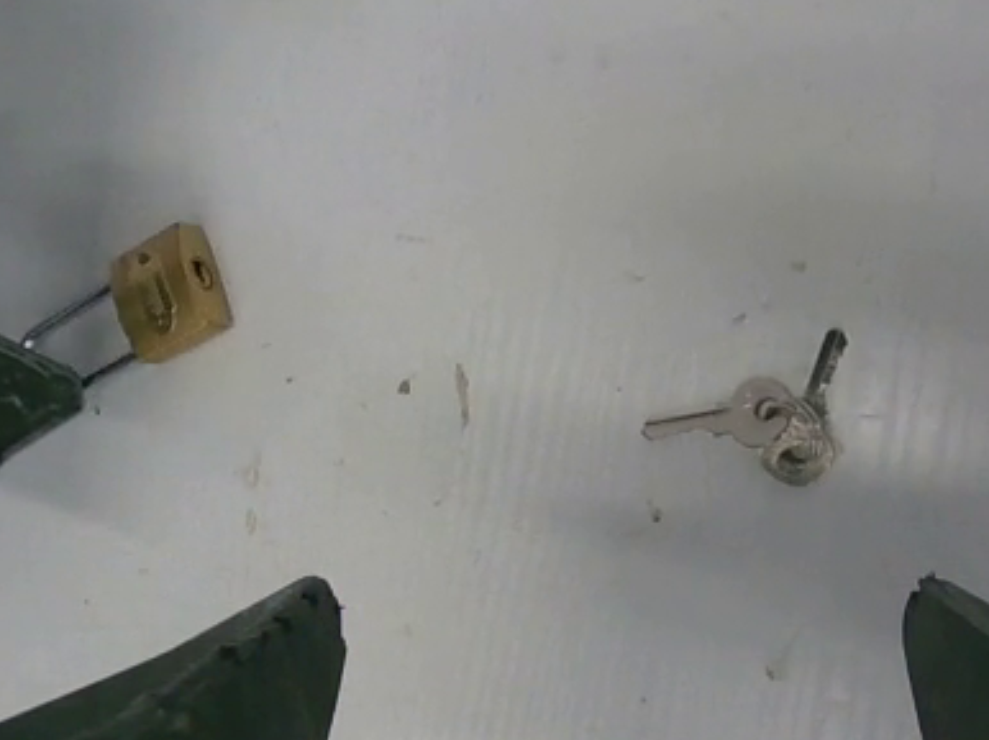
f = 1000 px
Question: Would a leftward swipe starting at the key seen at (751, 418), as seen by the camera, head toward the brass padlock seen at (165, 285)?
Answer: Yes.

Question: Which way would you flick the brass padlock, right or left from the camera's view, to widen its gap to the key seen at (751, 418)?
Answer: Left.

Question: In pixel coordinates with the origin at the top-left and y increasing downward, which has the larger y value: the brass padlock or the key seen at (751, 418)?
Answer: The key.

